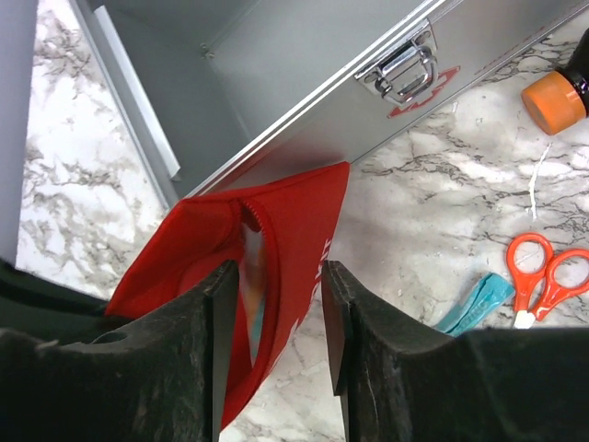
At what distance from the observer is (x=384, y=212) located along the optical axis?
0.246 meters

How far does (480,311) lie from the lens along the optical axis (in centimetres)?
21.8

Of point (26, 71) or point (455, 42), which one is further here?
point (26, 71)

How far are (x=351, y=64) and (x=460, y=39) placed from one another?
52 mm

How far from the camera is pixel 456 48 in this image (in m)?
0.152

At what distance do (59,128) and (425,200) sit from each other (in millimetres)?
407

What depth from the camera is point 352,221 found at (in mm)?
257

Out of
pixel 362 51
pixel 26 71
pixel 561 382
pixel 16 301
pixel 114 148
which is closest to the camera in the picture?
pixel 561 382

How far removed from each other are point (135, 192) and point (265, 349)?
0.868 feet

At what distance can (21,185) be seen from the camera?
0.477 meters

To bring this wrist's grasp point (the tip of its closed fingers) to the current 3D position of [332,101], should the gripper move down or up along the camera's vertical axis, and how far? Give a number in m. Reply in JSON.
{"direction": "up", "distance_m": 0.066}

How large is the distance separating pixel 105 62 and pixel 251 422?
289mm

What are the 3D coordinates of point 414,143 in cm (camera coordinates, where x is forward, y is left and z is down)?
(23.5, -7.7, -5.2)

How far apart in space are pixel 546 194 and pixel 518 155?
2.7cm

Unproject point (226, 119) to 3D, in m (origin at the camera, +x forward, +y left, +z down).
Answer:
(0.271, 0.052, -0.077)

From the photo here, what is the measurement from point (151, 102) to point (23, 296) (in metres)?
0.111

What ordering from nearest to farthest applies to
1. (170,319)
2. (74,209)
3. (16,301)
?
(170,319) → (16,301) → (74,209)

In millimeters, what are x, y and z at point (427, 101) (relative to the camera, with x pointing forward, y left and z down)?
(203, -74, -68)

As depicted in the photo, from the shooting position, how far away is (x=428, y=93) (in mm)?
190

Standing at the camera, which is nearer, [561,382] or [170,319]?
[561,382]

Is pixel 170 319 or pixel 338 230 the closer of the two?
pixel 170 319

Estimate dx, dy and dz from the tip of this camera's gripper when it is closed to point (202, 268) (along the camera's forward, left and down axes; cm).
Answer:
(0.8, 3.4, 0.2)

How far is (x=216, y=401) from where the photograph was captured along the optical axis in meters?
0.100

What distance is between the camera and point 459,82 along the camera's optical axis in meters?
0.198

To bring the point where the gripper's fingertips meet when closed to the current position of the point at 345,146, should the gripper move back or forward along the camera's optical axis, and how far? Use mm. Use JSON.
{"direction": "forward", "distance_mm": 57}

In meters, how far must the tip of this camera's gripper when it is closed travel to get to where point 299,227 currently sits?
0.024

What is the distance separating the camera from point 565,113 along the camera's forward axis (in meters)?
0.172
